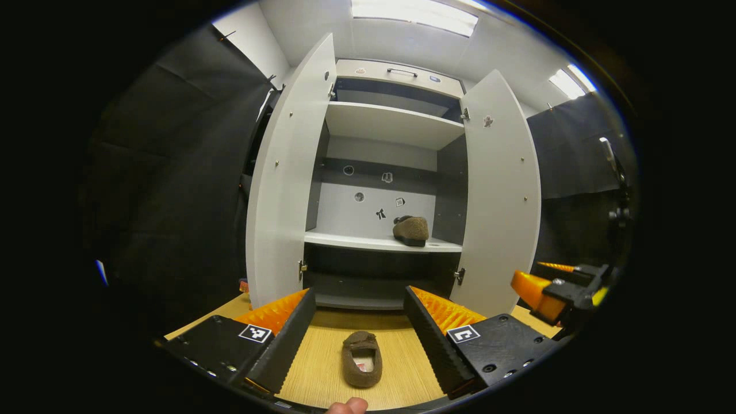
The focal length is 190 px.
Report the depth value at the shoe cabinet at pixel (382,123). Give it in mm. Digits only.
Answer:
596
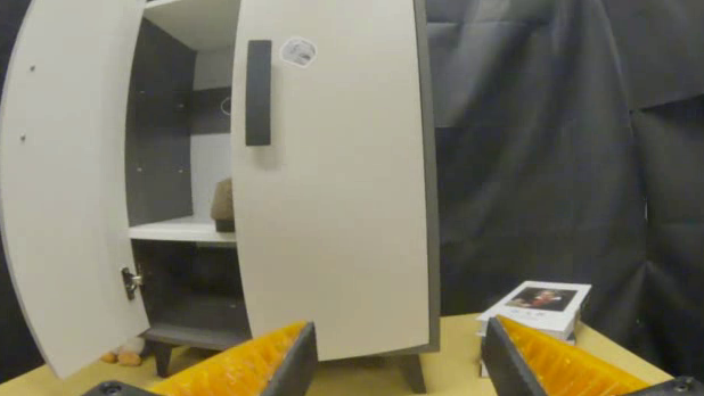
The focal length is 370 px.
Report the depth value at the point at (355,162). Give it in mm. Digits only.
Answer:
484
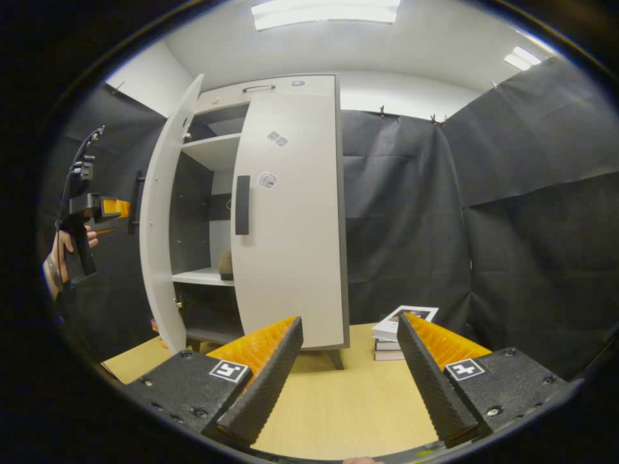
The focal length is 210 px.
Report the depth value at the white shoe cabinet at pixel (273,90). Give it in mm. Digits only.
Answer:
520
